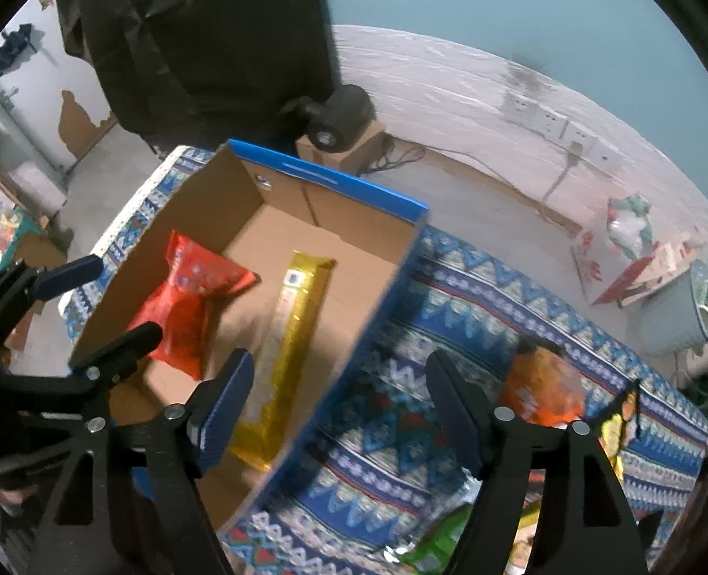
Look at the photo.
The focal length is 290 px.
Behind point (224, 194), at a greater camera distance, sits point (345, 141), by forty-three centimetres.
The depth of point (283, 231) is thirty-four centimetres.
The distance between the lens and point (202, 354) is twenty-nine centimetres.
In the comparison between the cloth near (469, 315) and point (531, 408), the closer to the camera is point (531, 408).
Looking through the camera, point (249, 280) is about thirty centimetres away.
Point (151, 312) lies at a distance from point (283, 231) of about eighteen centimetres.
